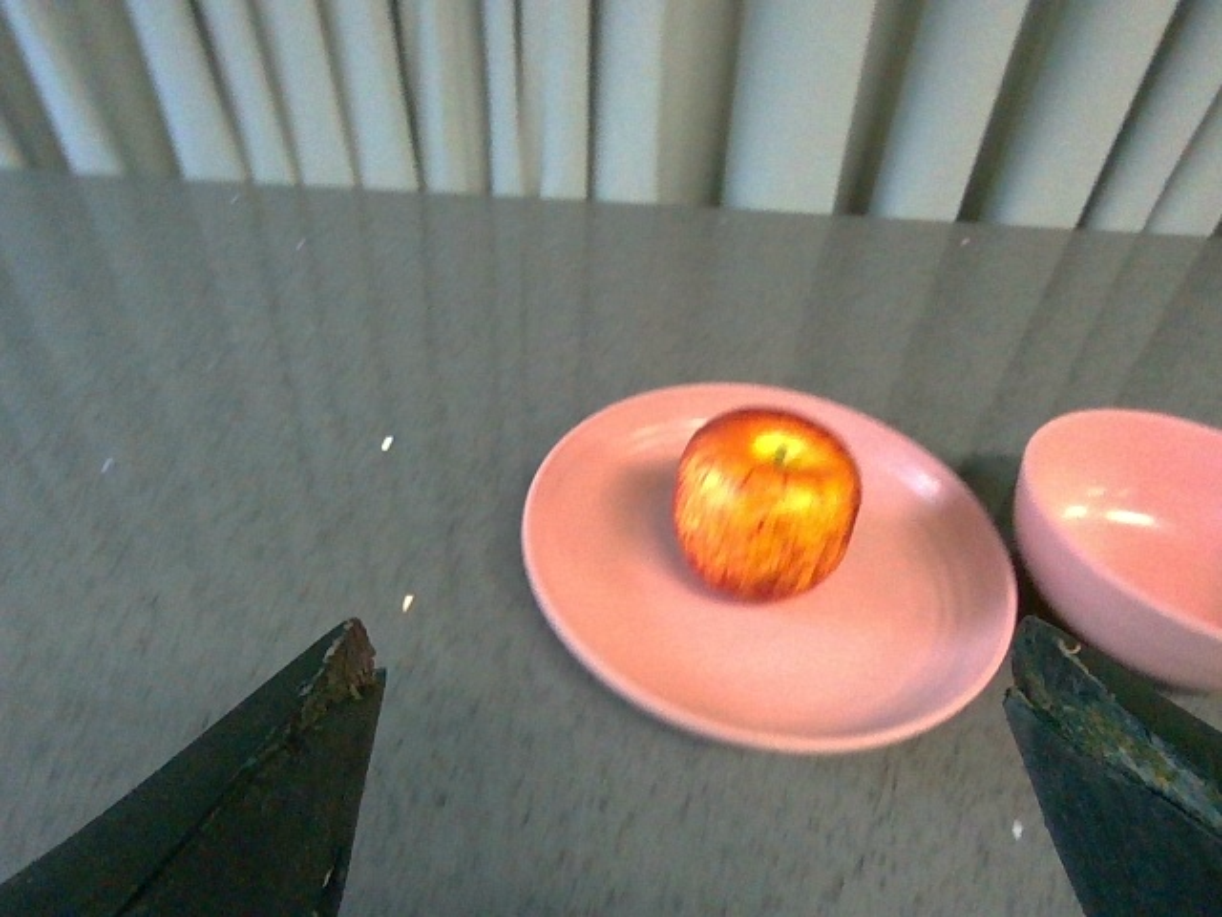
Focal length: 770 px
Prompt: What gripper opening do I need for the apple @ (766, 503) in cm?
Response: Around 6.4 cm

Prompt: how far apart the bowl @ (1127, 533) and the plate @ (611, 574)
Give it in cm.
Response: Around 23.7 cm

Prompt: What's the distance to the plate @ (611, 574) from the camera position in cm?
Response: Around 31.3 cm

